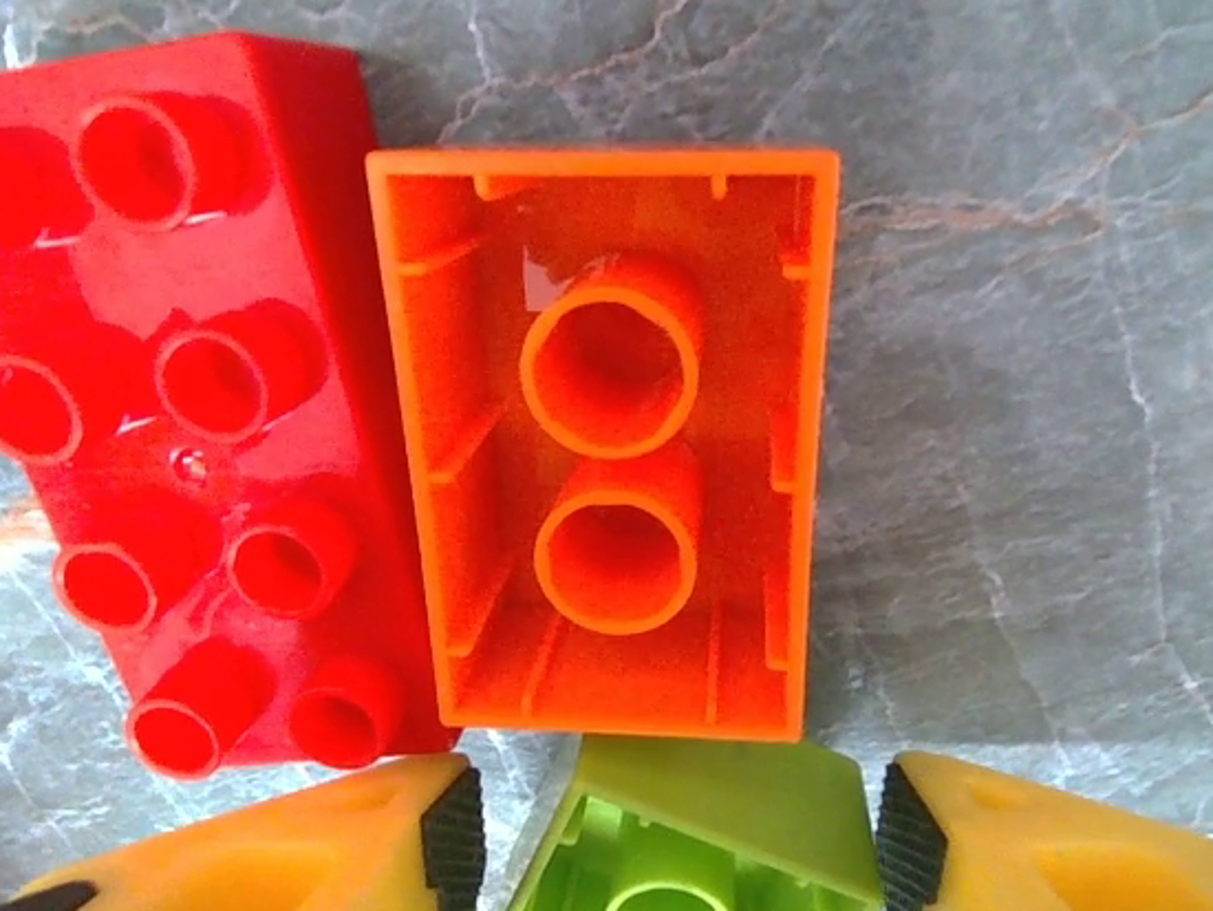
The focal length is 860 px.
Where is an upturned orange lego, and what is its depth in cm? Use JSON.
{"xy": [603, 497], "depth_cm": 6.7}
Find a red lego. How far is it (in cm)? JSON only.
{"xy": [162, 411], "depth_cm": 7.1}
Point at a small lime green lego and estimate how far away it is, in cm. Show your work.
Position in the image: (722, 815)
Opposite edges: (526, 870), (876, 870)
Span in the image = 876 - 526 = 350 px
True span ~ 3.3 cm
Distance = focal length * true span / span in the image = 860 * 3.3 / 350 = 8.1 cm
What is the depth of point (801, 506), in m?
0.065
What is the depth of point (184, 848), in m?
0.069
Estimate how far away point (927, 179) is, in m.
0.077
